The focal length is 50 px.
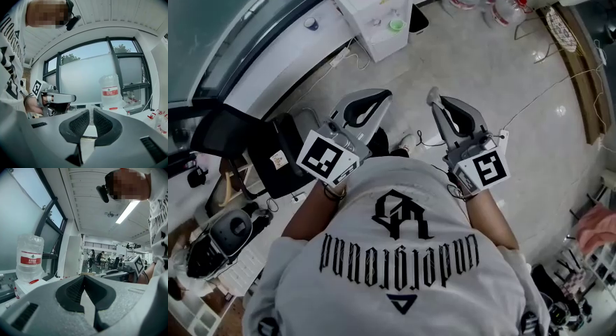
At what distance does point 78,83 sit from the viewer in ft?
4.361

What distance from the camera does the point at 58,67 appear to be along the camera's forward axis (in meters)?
1.568

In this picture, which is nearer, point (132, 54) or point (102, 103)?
point (102, 103)

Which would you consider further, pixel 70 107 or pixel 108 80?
pixel 70 107

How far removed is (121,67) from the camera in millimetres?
975

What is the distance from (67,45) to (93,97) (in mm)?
1783

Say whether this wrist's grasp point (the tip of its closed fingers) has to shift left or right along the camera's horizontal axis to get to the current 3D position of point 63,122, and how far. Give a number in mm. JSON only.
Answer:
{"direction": "left", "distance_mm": 36}

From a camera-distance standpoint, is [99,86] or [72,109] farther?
[72,109]

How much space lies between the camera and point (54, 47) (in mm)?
1401

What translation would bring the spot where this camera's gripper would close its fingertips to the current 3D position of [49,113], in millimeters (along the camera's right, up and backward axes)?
(-152, -65, -62)

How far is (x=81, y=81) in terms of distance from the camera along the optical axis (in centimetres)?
128.9

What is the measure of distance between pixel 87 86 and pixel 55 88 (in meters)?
1.020

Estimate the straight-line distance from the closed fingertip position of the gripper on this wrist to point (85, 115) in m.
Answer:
0.022

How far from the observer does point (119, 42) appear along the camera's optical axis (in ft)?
3.339

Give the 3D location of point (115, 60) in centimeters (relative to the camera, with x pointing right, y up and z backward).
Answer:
(71.3, 54.8, -94.7)

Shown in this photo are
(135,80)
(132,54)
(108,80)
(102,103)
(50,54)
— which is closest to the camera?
(108,80)

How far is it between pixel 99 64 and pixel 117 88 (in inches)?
32.85

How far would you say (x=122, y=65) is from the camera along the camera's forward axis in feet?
3.172

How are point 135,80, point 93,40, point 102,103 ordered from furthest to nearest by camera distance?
point 93,40
point 135,80
point 102,103

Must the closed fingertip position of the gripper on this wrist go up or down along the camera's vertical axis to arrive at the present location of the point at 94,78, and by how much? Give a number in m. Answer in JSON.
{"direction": "up", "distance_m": 0.194}

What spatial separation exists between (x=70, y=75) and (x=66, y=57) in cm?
71.0

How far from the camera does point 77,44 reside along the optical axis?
1.385m

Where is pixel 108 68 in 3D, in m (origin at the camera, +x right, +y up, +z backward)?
(0.571, 0.388, -1.068)

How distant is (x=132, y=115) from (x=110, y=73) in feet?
3.963

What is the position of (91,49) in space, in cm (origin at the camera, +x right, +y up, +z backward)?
(17.9, 101.7, -126.9)

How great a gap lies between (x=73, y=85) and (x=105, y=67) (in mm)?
955

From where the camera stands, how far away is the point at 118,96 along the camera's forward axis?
1.614 feet
